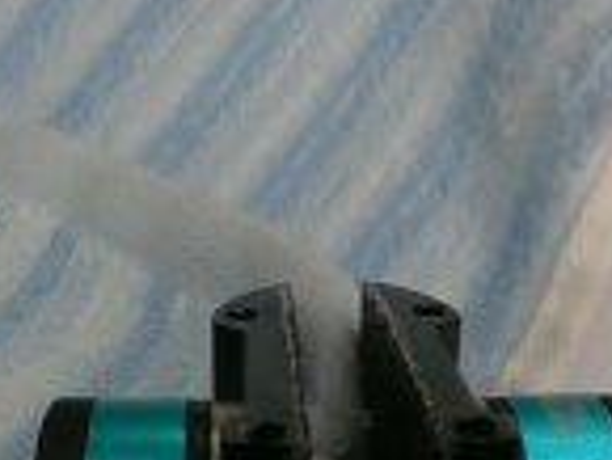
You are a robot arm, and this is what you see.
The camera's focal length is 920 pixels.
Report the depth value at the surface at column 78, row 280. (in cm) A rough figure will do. It's 12cm away.
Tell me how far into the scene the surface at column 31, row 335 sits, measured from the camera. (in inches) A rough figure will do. About 4in.
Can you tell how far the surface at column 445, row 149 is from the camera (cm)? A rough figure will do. The camera is 14cm from the surface at column 445, row 149.
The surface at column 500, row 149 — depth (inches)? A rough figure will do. About 5in from the camera.
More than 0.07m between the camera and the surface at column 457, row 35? Yes
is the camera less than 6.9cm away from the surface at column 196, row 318 No
